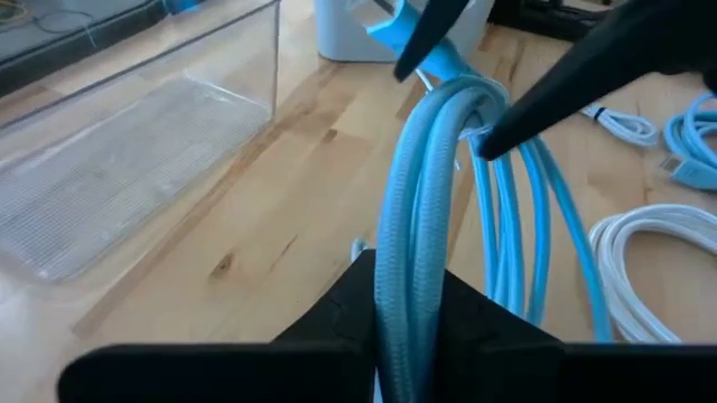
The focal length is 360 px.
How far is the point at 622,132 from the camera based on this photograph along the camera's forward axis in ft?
1.093

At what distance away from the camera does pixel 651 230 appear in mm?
259

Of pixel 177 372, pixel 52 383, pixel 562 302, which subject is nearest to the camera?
pixel 177 372

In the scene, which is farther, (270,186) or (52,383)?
(270,186)

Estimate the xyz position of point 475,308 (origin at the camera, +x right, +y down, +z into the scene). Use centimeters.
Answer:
(2.2, 2.0, 7.1)

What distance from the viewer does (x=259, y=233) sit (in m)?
0.241

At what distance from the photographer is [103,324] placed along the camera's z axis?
19.4 cm

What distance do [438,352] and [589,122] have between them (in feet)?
1.193

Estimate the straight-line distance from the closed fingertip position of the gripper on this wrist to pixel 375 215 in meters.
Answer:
0.148

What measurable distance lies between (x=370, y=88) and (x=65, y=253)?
11.09 inches

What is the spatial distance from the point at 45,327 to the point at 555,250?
30.8 cm

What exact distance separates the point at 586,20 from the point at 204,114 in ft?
1.593

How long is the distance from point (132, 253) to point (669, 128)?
461 millimetres

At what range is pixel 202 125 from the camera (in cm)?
29.8

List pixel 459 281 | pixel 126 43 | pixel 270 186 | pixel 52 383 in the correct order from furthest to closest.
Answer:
pixel 126 43 → pixel 270 186 → pixel 52 383 → pixel 459 281

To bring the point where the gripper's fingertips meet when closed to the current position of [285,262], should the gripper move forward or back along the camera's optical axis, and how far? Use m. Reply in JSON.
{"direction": "forward", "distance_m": 0.118}

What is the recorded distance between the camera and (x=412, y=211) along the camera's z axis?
0.078 m

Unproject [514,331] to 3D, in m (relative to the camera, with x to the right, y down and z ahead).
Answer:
(0.026, 0.022, 0.062)

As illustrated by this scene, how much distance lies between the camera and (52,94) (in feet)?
1.061

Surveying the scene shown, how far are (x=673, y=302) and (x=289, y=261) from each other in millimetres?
244

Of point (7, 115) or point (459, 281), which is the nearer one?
point (459, 281)

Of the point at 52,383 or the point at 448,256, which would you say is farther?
the point at 448,256

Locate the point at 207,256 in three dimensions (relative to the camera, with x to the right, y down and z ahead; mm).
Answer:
(-96, 33, 226)

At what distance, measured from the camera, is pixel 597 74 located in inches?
3.52

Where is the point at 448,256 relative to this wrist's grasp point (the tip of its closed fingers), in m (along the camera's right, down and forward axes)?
(0.047, 0.015, 0.129)

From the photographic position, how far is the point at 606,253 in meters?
0.224

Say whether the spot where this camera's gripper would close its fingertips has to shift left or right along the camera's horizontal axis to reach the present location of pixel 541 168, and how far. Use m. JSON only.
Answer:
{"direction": "right", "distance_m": 0.063}
